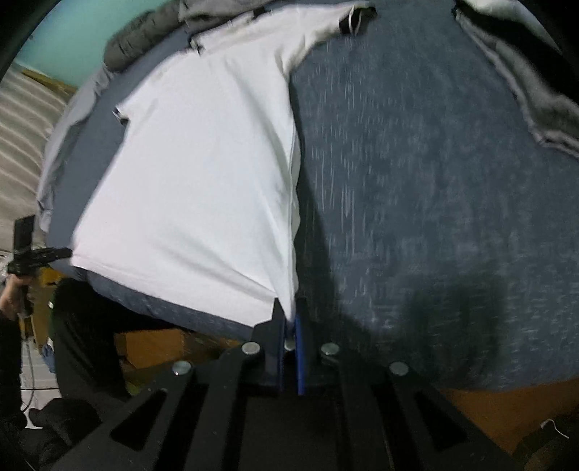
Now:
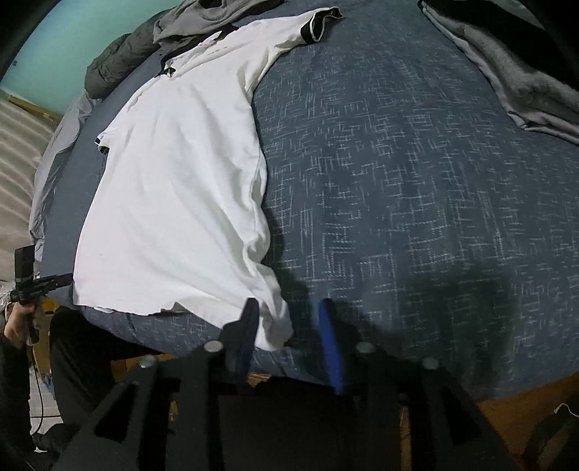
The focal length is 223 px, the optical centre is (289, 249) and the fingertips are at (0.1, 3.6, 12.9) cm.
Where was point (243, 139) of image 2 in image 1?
[279, 120]
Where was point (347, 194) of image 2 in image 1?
[385, 182]
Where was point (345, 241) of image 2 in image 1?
[383, 224]
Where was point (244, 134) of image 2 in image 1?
[280, 116]
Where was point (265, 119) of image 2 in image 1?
[304, 103]
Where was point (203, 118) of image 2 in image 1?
[236, 97]
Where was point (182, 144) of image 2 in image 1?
[211, 120]
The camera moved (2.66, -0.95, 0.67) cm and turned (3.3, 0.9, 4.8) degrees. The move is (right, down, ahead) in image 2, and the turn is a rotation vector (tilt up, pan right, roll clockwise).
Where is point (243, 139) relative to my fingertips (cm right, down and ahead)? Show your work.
In image 1: (279, 120)
Lens distortion: too large to triangulate
Depth by eye ~ 20.9 cm
Right of the camera ~ -4.8 cm
Down from the camera ~ -11.4 cm
Offset = (right, down, depth) - fingertips = (-4.8, -11.4, 20.9) - (0.1, 3.6, 12.9) = (-4.9, -15.0, 8.0) cm
Between the fingers? no
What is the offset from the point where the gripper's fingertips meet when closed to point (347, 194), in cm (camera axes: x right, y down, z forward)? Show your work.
In image 1: (385, 182)
Lens distortion: too large to triangulate
Depth by eye ~ 15.7 cm
Right of the camera ~ 4.3 cm
Down from the camera ~ -4.0 cm
Offset = (right, down, depth) - fingertips = (4.3, -4.0, 15.7) - (0.1, 3.6, 12.9) = (4.2, -7.6, 2.8) cm
Between the fingers? no
